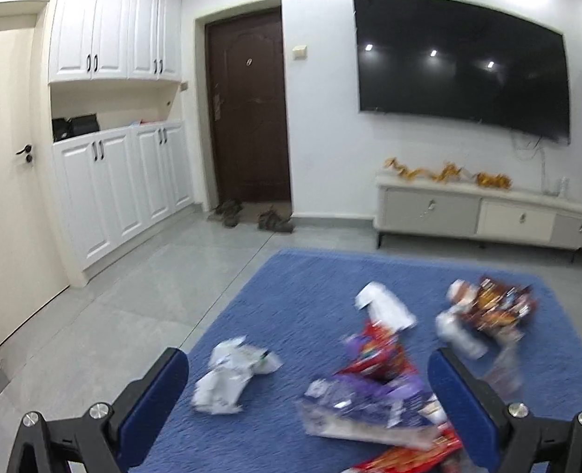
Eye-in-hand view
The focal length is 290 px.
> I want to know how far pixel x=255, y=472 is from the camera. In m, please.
0.190 m.
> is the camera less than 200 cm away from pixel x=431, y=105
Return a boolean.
True
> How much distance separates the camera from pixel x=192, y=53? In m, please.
2.228 m.
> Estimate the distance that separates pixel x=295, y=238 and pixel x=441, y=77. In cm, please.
145.0 cm.
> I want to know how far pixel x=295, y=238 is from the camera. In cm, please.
194.1 cm.
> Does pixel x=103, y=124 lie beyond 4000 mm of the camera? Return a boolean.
False
